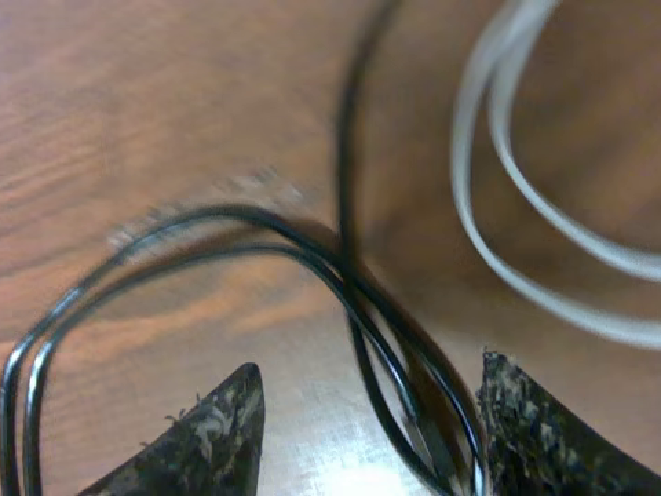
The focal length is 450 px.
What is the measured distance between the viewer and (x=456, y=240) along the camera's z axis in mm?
148

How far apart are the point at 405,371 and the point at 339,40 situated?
0.121 meters

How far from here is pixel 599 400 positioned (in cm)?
13.3

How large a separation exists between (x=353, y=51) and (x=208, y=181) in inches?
2.87

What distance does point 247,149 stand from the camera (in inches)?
6.76

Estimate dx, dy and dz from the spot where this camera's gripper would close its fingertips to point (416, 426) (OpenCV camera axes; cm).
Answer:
(2.3, 2.6, 5.4)

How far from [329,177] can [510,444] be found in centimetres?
10.7

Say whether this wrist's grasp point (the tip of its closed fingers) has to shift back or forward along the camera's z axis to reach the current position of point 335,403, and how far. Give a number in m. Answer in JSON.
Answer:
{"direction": "forward", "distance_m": 0.062}

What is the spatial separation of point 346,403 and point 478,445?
46mm

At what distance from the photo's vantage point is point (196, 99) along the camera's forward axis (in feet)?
0.588

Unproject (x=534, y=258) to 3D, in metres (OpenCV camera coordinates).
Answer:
(0.067, 0.003, 0.141)

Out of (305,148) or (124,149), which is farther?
(124,149)

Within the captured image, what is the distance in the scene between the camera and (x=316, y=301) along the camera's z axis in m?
0.161

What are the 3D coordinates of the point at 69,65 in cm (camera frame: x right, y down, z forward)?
(-11.1, -7.8, 19.7)

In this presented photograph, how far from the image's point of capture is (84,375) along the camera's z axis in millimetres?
186

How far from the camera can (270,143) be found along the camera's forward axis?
6.66 inches

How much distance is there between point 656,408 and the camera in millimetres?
129

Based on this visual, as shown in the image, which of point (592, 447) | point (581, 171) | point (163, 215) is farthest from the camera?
point (163, 215)

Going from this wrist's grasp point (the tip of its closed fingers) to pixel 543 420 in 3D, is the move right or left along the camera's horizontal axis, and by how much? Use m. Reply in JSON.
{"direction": "right", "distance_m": 0.027}

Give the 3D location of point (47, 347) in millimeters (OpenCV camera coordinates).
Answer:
(-116, 41, 191)

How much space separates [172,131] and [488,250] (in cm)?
12.9

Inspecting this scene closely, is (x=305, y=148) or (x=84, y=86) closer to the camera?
(x=305, y=148)

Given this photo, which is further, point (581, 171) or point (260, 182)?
point (260, 182)

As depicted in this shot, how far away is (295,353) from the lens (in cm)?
16.2

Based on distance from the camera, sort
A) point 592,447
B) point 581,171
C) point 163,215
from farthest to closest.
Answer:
point 163,215 > point 581,171 > point 592,447

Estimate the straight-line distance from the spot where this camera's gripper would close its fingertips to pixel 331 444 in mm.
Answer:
70

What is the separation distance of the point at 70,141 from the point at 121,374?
0.326 feet
